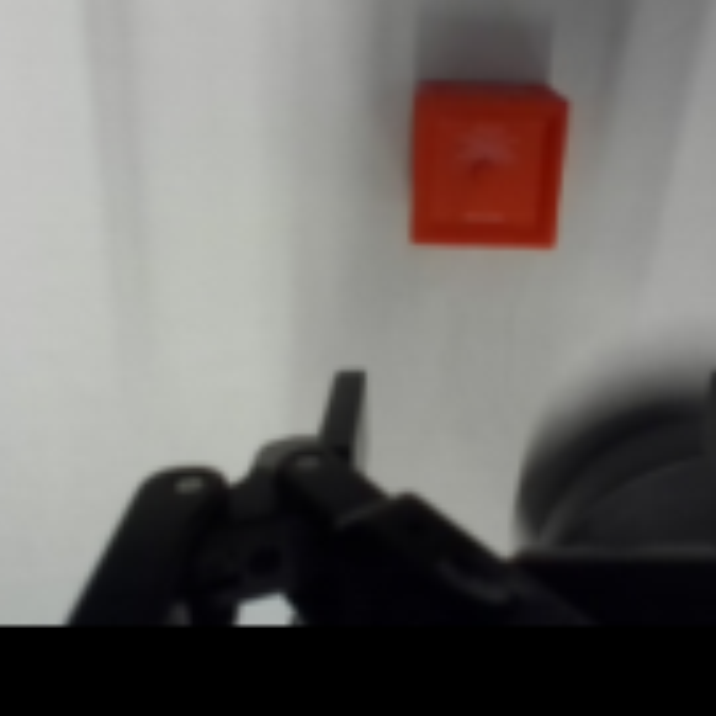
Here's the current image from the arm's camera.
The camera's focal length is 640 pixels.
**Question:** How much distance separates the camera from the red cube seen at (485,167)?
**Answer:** 226 mm.

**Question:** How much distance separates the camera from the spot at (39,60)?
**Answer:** 280 mm.

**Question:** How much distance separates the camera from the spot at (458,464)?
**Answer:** 346 mm.

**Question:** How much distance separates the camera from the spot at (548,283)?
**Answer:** 293 mm.

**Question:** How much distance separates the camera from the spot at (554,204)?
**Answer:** 227 mm.

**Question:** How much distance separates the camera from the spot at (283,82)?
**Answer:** 269 mm.

